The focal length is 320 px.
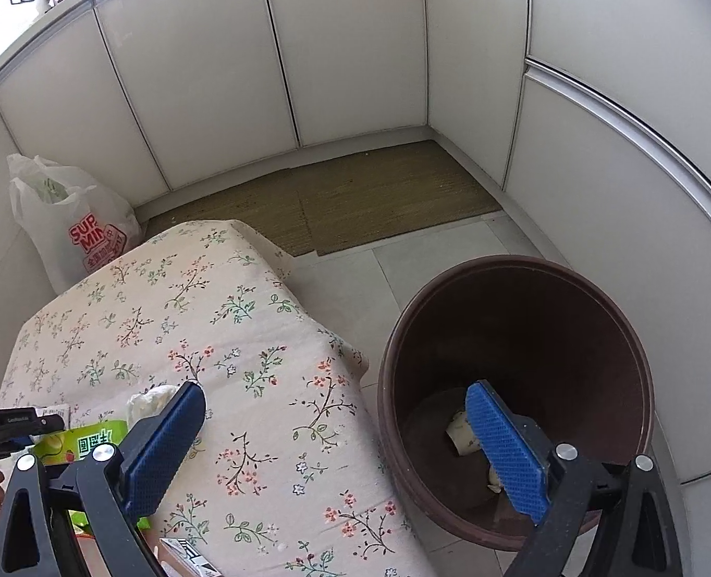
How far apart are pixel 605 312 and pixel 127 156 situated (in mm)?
1030

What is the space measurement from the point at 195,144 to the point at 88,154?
0.325 metres

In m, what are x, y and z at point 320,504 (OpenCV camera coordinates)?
(-0.023, 0.159, 0.197)

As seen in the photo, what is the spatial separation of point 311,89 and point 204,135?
30.9 centimetres

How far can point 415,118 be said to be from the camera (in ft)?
2.864

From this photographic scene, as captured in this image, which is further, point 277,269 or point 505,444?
point 277,269

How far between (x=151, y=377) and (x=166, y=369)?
0.020 metres

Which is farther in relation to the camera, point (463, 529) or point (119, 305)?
point (119, 305)

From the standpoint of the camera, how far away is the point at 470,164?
32.05 inches

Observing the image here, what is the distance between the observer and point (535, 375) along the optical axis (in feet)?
1.196

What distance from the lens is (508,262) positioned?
0.282 m

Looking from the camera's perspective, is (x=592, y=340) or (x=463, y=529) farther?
(x=592, y=340)

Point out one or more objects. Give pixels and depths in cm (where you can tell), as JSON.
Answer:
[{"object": "green packet", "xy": [87, 441], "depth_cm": 18.3}, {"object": "tissue", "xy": [150, 399], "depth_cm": 20.6}, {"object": "woven mat", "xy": [338, 196], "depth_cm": 82.3}, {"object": "white shopping bag", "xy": [72, 217], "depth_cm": 53.9}, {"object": "small carton", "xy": [192, 566]}, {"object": "brown bin", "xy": [598, 311], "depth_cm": 24.9}]

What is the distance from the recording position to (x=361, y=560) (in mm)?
167

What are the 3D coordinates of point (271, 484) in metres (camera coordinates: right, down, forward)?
(-0.063, 0.150, 0.207)

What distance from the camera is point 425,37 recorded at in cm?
66.2

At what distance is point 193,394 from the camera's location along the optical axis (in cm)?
9.2

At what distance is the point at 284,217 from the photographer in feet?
2.582
